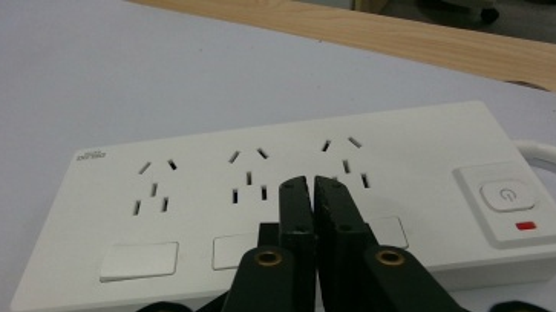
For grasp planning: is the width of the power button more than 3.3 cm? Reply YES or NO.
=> NO
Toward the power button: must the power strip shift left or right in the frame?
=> Right
